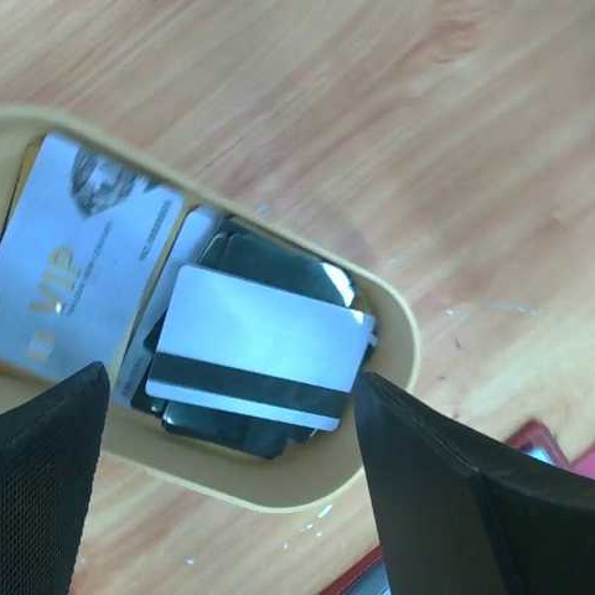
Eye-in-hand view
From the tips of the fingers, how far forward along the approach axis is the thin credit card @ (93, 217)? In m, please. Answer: 0.069 meters
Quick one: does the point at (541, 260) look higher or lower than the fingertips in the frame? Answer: higher
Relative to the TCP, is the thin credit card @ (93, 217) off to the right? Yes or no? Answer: no
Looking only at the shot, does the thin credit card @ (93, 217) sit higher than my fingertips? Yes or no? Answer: yes
